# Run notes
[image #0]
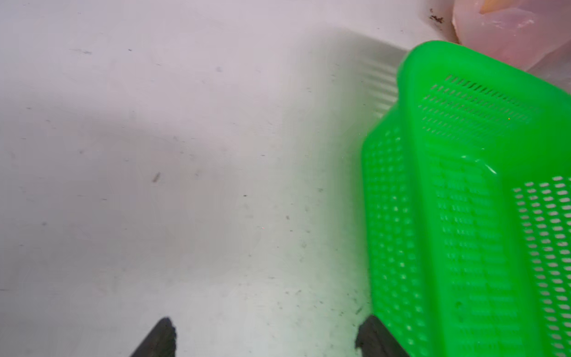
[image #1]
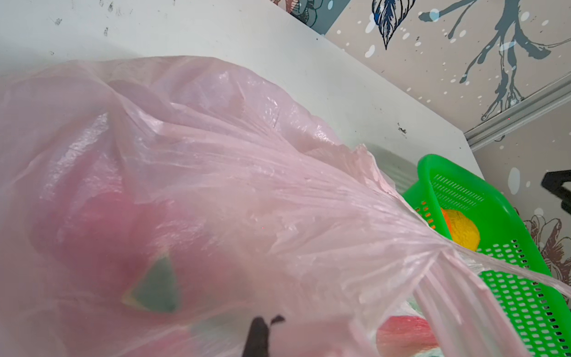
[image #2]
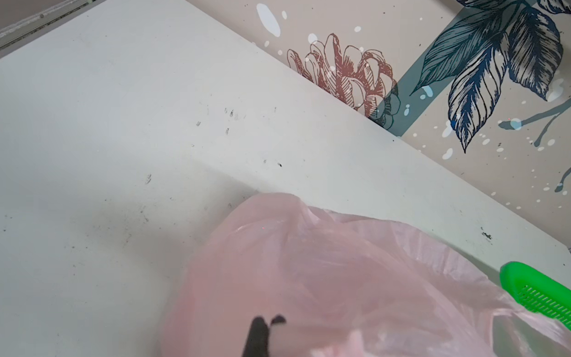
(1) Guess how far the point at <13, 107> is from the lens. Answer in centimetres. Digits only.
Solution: 28
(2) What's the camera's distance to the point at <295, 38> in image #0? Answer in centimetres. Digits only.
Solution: 32
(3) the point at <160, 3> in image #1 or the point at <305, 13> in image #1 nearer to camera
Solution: point at <160, 3> in image #1
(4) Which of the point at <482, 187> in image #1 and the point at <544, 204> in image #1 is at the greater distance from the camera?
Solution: point at <544, 204> in image #1
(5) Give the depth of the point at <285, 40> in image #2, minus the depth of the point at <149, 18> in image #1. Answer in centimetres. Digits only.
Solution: 26
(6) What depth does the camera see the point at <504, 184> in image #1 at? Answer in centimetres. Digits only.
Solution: 85
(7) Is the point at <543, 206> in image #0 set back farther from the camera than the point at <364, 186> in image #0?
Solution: yes
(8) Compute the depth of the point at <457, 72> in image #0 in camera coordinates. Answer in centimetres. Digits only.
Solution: 27
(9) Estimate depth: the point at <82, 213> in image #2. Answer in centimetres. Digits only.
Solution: 26
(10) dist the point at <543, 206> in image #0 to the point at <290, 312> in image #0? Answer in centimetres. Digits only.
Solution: 30
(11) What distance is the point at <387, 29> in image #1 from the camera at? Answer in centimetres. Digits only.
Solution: 63
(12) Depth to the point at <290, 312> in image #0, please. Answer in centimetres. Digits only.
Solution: 24
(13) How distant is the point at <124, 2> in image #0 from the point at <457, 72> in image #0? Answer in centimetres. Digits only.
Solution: 29
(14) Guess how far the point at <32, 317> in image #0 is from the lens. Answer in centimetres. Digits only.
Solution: 17
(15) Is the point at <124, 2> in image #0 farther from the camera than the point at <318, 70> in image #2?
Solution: no
